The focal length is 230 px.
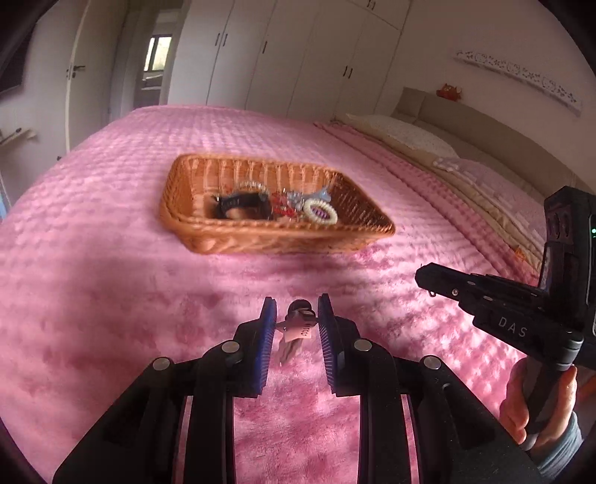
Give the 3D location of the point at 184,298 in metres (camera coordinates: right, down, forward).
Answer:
(-0.104, 0.047, 0.189)

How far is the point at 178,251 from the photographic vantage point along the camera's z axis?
228mm

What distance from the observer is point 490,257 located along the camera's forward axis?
50.1 cm

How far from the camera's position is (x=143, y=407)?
46 millimetres

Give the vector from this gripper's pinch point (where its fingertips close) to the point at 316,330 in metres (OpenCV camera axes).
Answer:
(0.018, 0.044, 0.074)

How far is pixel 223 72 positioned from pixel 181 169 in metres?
1.864

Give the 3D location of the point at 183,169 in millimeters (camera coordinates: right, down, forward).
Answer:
(-160, -107, 278)

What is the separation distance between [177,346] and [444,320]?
12.57 inches

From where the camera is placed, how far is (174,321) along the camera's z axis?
0.167 m

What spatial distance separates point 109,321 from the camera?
0.456ft

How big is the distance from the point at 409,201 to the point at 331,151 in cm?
35.8

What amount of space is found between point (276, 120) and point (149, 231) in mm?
1092

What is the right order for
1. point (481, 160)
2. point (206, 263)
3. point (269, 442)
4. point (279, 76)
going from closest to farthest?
point (269, 442)
point (206, 263)
point (481, 160)
point (279, 76)

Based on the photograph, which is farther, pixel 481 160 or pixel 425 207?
pixel 481 160

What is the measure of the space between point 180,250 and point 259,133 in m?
0.643

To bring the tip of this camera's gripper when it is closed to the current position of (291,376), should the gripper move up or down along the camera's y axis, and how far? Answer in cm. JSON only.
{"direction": "down", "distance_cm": 6.9}

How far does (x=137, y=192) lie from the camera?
0.285 m

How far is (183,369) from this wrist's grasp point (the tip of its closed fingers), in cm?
7.5

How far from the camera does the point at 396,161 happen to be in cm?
95.4

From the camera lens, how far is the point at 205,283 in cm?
20.9

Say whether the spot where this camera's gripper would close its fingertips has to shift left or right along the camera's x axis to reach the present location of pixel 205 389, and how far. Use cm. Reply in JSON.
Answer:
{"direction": "left", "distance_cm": 2.8}

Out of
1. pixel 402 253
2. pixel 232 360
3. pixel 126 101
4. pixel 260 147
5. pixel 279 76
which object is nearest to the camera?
pixel 232 360

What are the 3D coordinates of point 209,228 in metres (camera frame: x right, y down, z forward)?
(-0.076, -0.015, 0.187)

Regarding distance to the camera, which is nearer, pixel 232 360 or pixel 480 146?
pixel 232 360

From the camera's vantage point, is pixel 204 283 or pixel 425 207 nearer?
pixel 204 283

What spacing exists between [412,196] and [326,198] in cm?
50.3

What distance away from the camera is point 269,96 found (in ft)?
5.732
